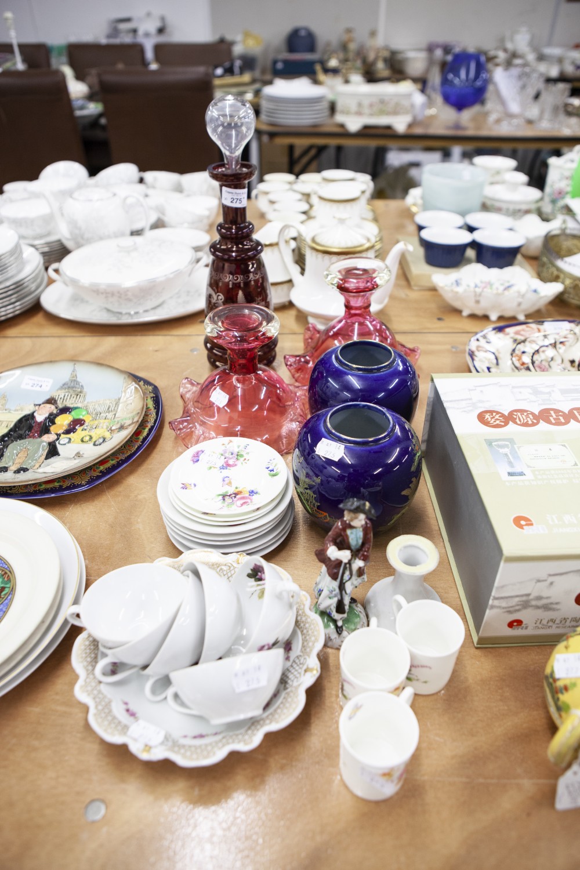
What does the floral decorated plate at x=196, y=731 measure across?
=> 224 mm.
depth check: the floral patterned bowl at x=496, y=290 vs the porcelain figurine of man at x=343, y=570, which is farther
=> The floral patterned bowl.
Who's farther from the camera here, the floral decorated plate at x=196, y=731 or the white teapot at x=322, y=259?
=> The white teapot.
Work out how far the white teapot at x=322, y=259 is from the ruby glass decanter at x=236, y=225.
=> 167 mm.
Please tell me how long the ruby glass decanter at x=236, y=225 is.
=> 385 mm.
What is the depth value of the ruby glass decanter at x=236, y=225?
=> 1093 mm.
